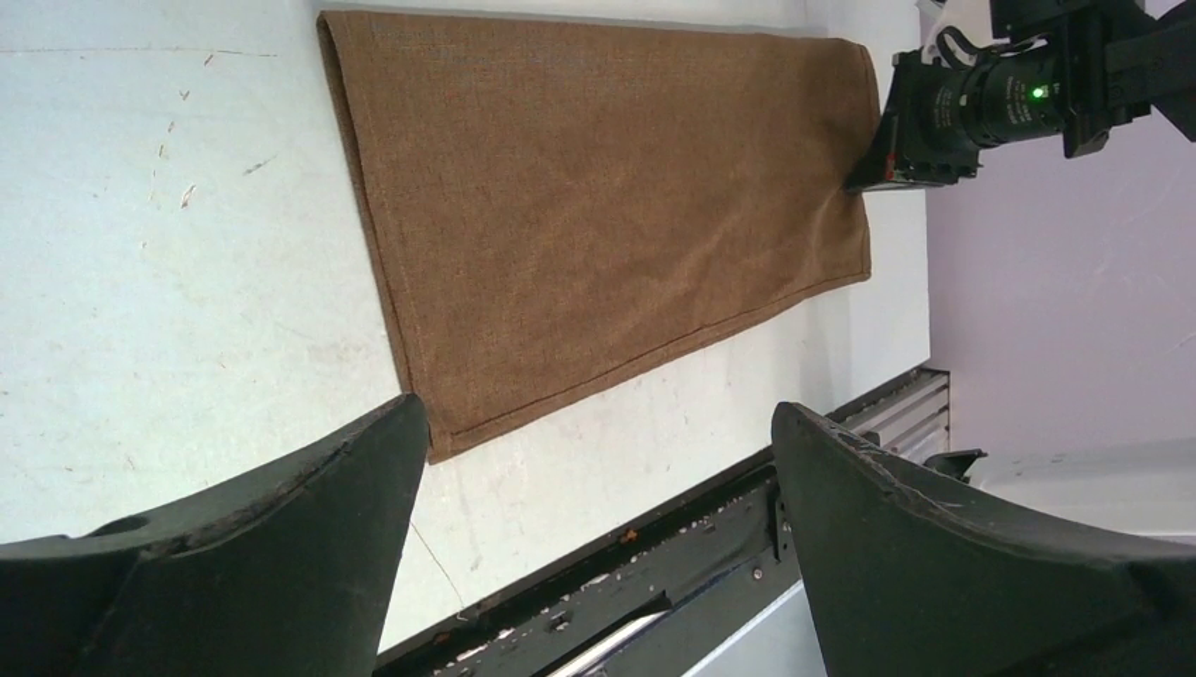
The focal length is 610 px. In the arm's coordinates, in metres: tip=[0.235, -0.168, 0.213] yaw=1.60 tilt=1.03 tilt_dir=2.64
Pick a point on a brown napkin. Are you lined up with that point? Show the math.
Brown napkin: at (600, 168)
Going straight down, the gripper lands at: (338, 362)
Offset right in the picture ≈ 0.169 m
Offset up in the picture ≈ 0.120 m
Picture right, in the arm's axes = (cos(yaw), sin(yaw)) = (cos(1.60), sin(1.60)) = (-0.029, 1.000)
Picture up, in the arm's axes = (-sin(yaw), cos(yaw)) = (-1.000, -0.029)
Move = offset right · picture right + offset up · picture up = 0.169 · (-0.029, 1.000) + 0.120 · (-1.000, -0.029) = (-0.125, 0.166) m
New position = tip + move = (0.235, -0.168) + (-0.125, 0.166) = (0.110, -0.002) m
Distance to move = √((-0.125)² + 0.166²) = 0.208 m
Lined up (within 0.02 m)? 0.208 ≥ 0.02, so no
